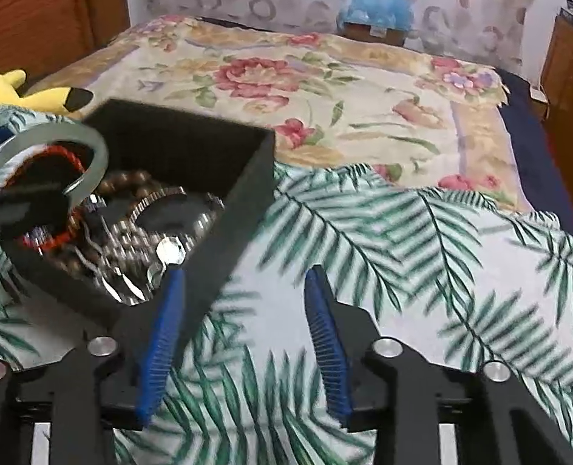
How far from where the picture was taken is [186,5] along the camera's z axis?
1852 mm

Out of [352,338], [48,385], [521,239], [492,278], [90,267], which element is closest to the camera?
[48,385]

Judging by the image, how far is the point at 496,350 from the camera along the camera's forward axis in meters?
0.178

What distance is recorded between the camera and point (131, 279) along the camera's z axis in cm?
18.2

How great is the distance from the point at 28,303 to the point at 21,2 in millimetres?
1118

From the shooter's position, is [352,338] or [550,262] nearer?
[352,338]

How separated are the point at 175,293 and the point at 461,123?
3.180 feet

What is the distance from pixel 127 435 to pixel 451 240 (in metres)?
0.217

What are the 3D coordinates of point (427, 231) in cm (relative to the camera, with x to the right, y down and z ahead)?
(9.3, 0.2, 23.5)

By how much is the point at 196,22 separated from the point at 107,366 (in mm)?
1467

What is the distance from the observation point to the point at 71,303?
6.91 inches

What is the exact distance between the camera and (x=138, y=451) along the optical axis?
0.140m

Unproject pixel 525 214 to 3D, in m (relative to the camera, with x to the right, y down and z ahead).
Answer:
(0.481, -0.020, 0.641)

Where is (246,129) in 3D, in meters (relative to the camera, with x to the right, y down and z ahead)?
(-0.023, -0.059, 0.209)

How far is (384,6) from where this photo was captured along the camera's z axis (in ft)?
5.181

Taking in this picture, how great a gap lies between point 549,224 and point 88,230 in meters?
0.696

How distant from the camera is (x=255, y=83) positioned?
3.179 feet

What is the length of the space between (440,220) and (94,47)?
55.27 inches

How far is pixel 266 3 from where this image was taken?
1.757 m

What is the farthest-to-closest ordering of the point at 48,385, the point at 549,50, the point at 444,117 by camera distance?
the point at 549,50 > the point at 444,117 > the point at 48,385

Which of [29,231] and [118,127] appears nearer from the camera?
[29,231]

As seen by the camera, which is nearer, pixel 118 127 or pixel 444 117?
pixel 118 127

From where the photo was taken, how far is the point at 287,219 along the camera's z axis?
0.782ft
